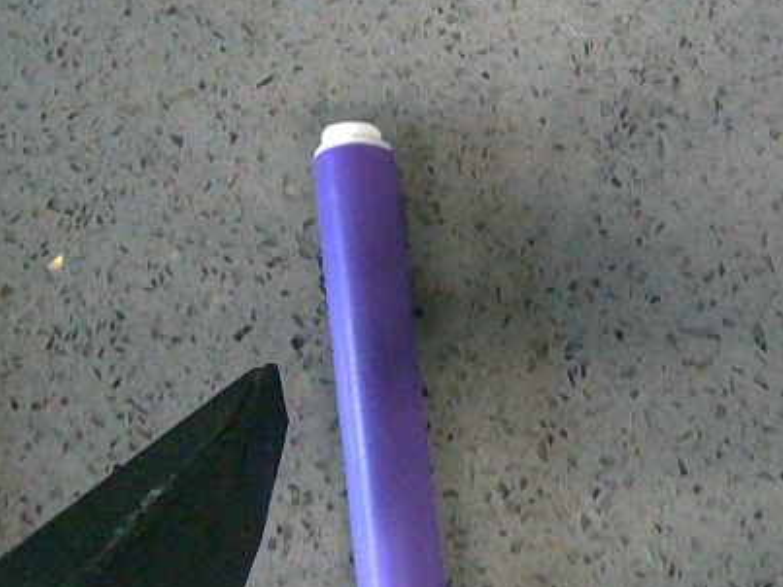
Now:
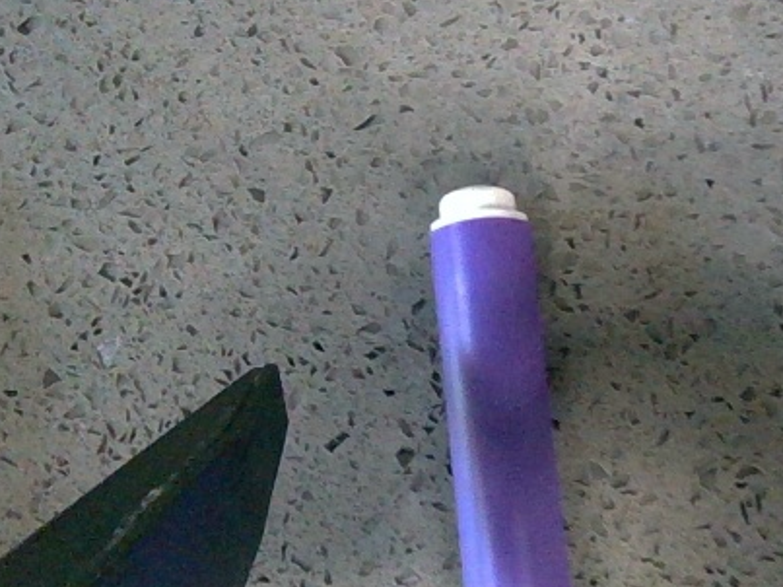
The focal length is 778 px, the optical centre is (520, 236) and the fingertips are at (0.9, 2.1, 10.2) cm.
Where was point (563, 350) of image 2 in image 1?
[425, 255]
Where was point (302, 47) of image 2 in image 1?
[213, 22]
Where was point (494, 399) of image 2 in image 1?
[363, 289]
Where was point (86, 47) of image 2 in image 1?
[34, 26]
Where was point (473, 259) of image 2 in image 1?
[345, 176]
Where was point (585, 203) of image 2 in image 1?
[442, 139]
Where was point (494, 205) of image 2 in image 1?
[363, 134]
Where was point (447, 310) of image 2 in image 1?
[326, 219]
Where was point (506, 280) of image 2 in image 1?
[374, 194]
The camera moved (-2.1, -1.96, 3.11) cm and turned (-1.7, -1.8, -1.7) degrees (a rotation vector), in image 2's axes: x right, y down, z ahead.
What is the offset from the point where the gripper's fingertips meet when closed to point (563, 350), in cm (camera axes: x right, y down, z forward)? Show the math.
In image 1: (425, 255)
Lens distortion: small
With the camera's turn undone = (425, 255) rotated by (1.7, 1.8, 1.7) degrees = (450, 229)
Shift in y = 229 - 350 = -121 px
Pixels from centre = 229 - 236 = -7 px
Depth = (focal length × move down - pixels from centre × move ahead) / shift = (778 × (-1.96) - (-7) × 3.11) / (-121) = (-1524.88 - (-21.77)) / (-121) = -1503.11 / (-121) = 12.4 cm
Right of the camera = (x - centre x) × depth / focal length = (563 - 520) × 12.4 / 778 = 0.7 cm
Down from the camera = (y - centre y) × depth / focal length = (350 - 236) × 12.4 / 778 = 1.8 cm
From the fingertips = (right, down, depth) - fingertips = (0.7, 1.8, 12.4) - (0.9, 2.1, 10.2) = (-0.2, -0.3, 2.2) cm
Would closing now pinch that exact spot? no
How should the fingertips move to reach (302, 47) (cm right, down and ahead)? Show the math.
In image 1: (213, 22)
Lens distortion: small
With the camera's turn undone = (213, 22) rotated by (1.7, 1.8, 1.7) degrees = (245, -9)
Shift in x = 245 - 302 = -57 px
Pixels from centre = 245 - 520 = -275 px
Depth = (focal length × move right - pixels from centre × move ahead) / shift = (778 × (-2.1) - (-275) × 3.11) / (-57) = (-1633.8 - (-855.25)) / (-57) = -778.55 / (-57) = 13.7 cm
Right of the camera = (x - centre x) × depth / focal length = (302 - 520) × 13.7 / 778 = -3.8 cm
Down from the camera = (y - centre y) × depth / focal length = (47 - 236) × 13.7 / 778 = -3.3 cm
From the fingertips = (right, down, depth) - fingertips = (-3.8, -3.3, 13.7) - (0.9, 2.1, 10.2) = (-4.7, -5.4, 3.5) cm
Would closing now pinch that exact spot? no
